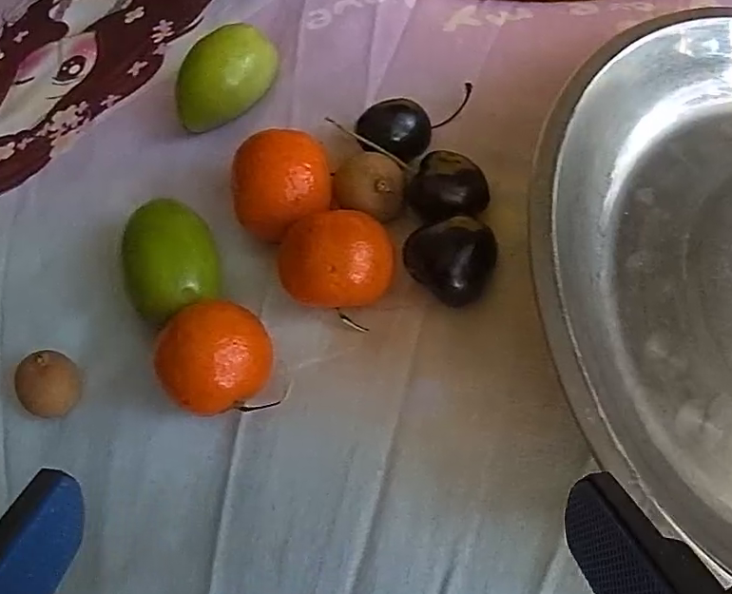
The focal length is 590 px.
From the camera's point of view, which is nearer: the surface at (235, 371) or the surface at (183, 124)?
It looks like the surface at (235, 371) is nearer.

Which one is closer to the lens, the surface at (662, 57) or the surface at (210, 374), in this image?
Going with the surface at (210, 374).

Depth-wise, the surface at (231, 450) or the surface at (642, 593): which comes first?
Going with the surface at (642, 593).

How far into the scene is the surface at (454, 515), counting from the camera? Answer in cm.
15.9 cm or so.

Between the surface at (235, 371) and the surface at (231, 450), how far is it? Answer in cm.
3.0 cm

how far is the surface at (183, 124) from the surface at (210, 374) in real life
Answer in cm.
Around 12.7 cm, point to point.

